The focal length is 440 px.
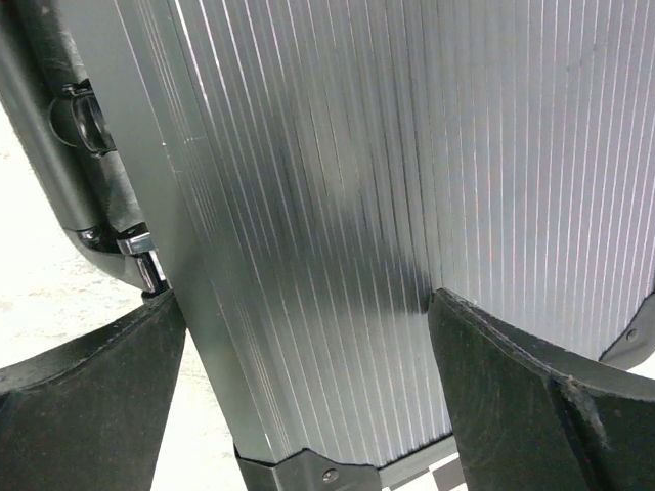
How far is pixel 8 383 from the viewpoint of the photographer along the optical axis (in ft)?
0.230

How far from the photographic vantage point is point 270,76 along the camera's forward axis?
10.6 cm

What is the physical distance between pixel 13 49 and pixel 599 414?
20.3 cm

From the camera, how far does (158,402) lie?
4.66 inches

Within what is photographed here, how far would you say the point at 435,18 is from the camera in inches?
4.63

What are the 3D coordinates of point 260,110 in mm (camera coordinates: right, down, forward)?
(-17, -33, 108)

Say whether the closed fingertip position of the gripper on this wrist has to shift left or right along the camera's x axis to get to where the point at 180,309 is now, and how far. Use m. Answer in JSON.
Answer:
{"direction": "left", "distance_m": 0.036}

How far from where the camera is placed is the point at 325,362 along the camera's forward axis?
14.6 centimetres

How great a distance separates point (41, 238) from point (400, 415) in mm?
183

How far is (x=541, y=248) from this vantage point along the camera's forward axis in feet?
0.537

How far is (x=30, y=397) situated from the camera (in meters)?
0.065

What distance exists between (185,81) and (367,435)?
0.135 meters

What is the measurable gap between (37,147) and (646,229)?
0.247 meters

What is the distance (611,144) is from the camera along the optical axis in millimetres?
157

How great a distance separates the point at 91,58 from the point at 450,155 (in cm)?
9.9

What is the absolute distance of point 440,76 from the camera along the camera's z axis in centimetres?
12.3

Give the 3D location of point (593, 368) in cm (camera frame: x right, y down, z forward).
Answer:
(4.9, 2.3, 8.3)

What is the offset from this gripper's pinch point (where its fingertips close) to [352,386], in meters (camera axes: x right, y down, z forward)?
(0.016, 0.032, 0.004)

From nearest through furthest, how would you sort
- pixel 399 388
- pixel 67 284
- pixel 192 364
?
1. pixel 399 388
2. pixel 67 284
3. pixel 192 364

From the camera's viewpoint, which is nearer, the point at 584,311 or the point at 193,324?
the point at 193,324

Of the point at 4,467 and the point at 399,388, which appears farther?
the point at 399,388

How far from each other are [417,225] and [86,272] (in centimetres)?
17.2

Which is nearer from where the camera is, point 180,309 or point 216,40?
point 216,40

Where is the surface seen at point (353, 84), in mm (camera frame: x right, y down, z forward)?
(7, -42, 114)

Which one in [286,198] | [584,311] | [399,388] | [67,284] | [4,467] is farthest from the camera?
[67,284]

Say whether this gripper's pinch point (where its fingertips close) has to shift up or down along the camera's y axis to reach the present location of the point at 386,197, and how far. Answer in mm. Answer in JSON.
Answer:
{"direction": "up", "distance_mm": 31}

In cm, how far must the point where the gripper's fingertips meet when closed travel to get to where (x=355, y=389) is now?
3.7
